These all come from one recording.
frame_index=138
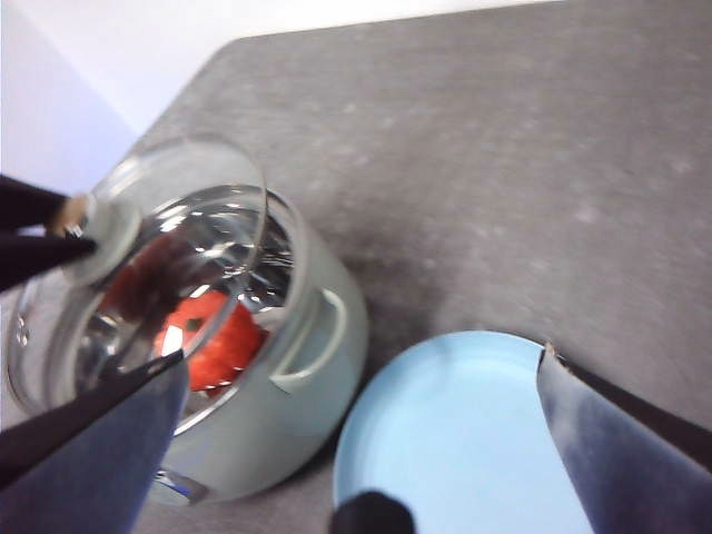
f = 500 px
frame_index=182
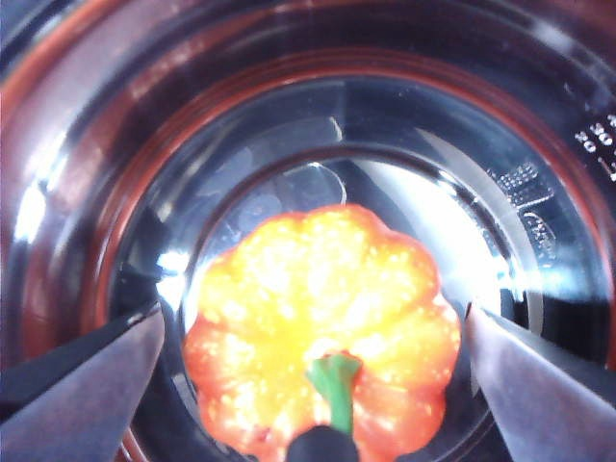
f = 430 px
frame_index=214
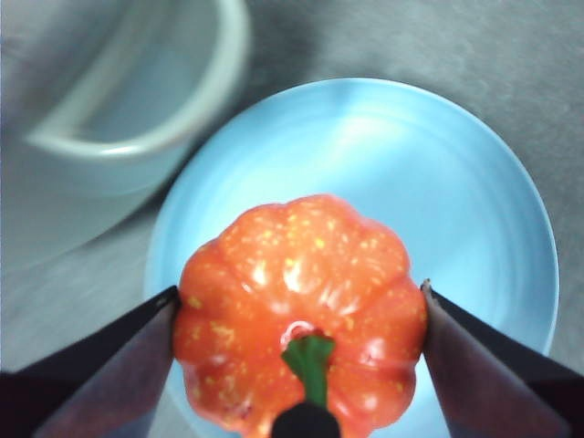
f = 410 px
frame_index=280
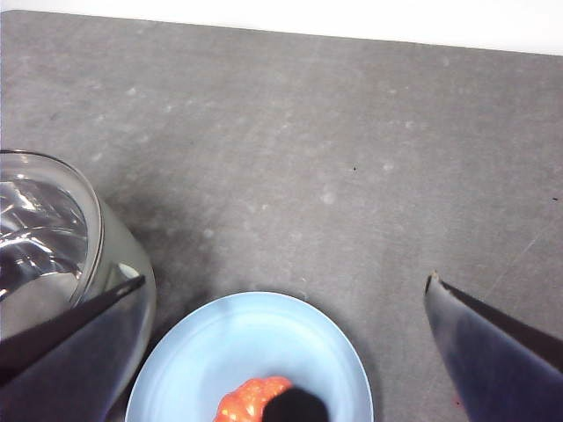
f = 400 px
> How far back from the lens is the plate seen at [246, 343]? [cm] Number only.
37.2
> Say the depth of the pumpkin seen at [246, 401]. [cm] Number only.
29.2
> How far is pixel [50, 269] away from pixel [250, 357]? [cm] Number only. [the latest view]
23.2
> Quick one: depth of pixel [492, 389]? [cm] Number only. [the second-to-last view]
8.9
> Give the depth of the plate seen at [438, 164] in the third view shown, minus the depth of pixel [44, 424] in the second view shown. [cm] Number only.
16.7
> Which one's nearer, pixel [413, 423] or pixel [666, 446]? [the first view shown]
pixel [666, 446]
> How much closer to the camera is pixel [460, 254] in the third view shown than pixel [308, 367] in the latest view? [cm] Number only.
12.2
